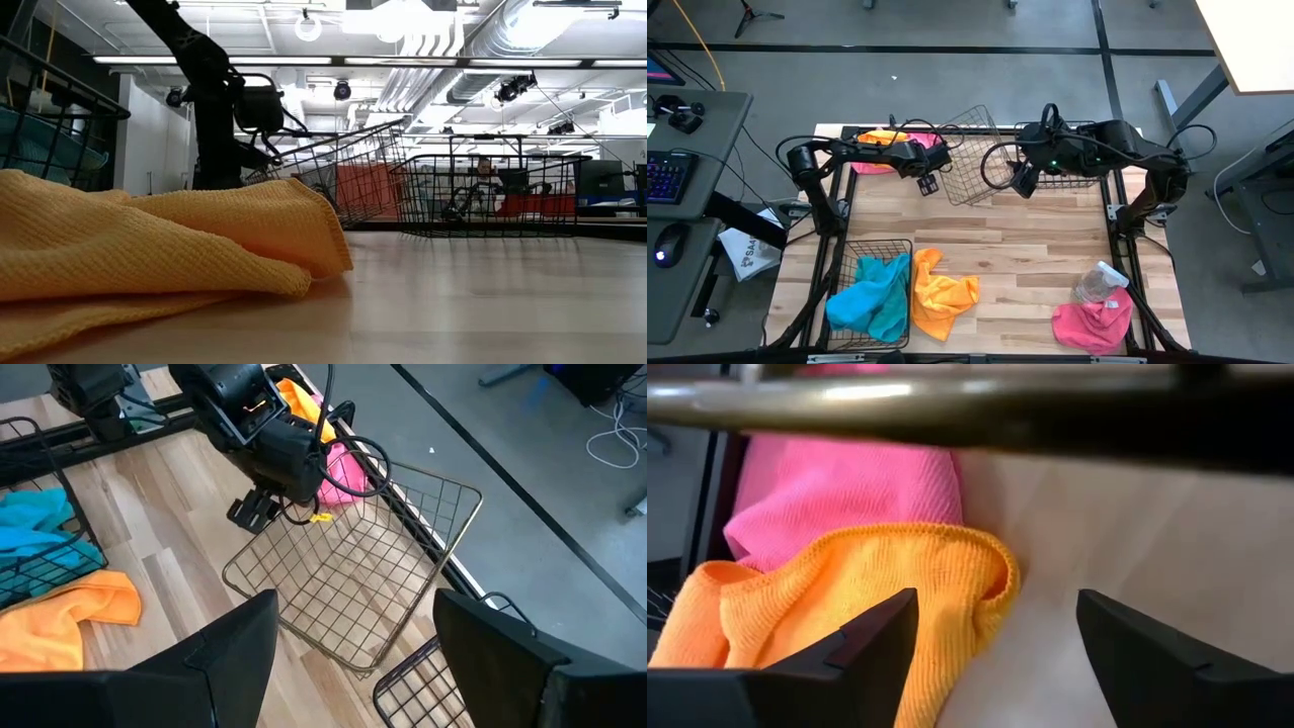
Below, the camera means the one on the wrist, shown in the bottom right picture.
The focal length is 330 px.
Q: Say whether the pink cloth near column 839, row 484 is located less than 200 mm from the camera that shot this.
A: yes
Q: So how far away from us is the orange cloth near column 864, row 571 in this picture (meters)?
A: 0.133 m
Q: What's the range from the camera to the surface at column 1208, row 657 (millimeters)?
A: 64 mm
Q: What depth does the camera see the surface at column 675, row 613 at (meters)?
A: 0.165 m
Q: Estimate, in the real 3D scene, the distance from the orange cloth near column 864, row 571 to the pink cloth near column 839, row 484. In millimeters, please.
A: 42 mm
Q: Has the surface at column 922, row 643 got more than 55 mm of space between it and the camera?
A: yes
